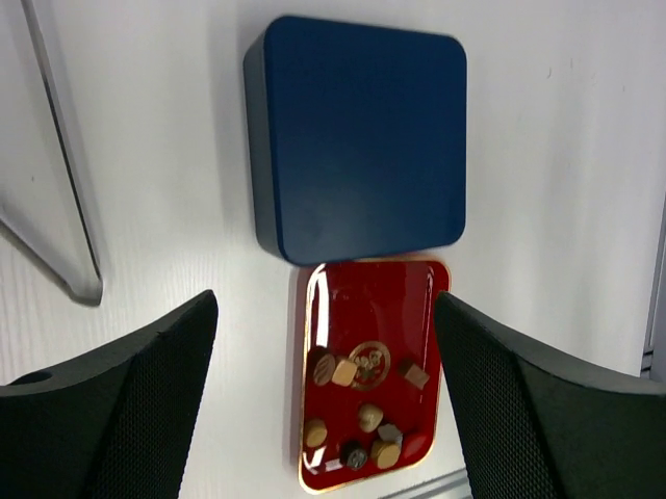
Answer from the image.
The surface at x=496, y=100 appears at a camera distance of 46.2 cm.
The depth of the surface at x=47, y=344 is 30.4 cm.
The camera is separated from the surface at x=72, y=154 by 29.5 cm.
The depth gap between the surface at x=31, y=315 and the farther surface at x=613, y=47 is 24.0 cm.
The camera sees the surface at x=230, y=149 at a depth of 34.2 cm.
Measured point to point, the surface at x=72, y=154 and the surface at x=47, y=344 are 14.4 cm apart.
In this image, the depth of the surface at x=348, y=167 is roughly 32.0 cm.
